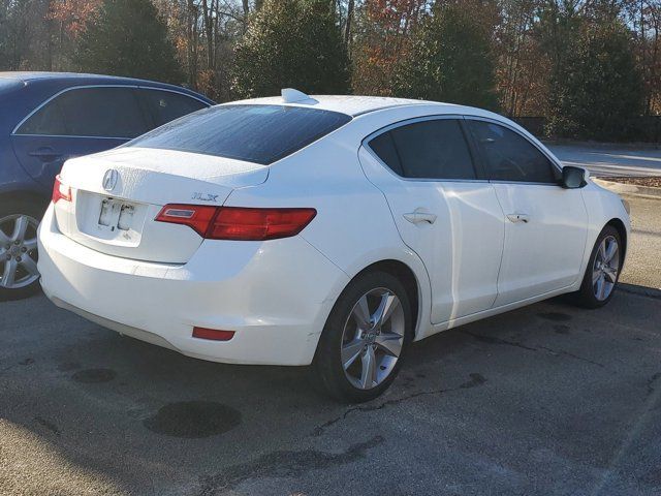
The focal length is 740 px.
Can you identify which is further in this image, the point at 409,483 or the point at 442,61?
the point at 442,61

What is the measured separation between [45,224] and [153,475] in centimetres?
182

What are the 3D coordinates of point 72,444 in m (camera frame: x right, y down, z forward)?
(-1.15, 0.88, 3.31)

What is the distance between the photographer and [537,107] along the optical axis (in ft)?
140

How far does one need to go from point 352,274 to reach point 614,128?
30.9 m

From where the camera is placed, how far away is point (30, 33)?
38.1 m

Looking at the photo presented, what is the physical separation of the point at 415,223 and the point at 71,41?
39900 mm

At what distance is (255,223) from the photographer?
3.35 m

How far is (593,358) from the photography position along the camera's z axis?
16.0 ft

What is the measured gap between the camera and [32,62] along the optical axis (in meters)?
38.5

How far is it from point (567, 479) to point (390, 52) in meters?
31.9

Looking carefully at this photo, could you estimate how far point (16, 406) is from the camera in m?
3.66

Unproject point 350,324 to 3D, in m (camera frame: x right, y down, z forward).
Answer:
(0.10, 0.40, 3.85)

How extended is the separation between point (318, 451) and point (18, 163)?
3355 mm

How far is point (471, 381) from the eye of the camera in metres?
4.35

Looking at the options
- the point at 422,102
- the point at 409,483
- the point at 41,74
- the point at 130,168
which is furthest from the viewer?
the point at 41,74

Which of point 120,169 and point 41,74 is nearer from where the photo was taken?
point 120,169

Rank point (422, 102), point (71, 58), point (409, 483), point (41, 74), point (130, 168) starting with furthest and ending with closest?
1. point (71, 58)
2. point (41, 74)
3. point (422, 102)
4. point (130, 168)
5. point (409, 483)

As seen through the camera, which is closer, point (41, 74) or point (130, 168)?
point (130, 168)

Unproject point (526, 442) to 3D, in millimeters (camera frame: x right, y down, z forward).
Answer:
(944, 939, 3564)

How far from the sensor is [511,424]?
12.4 feet

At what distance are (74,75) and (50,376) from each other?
298 centimetres

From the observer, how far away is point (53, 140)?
5.61 metres
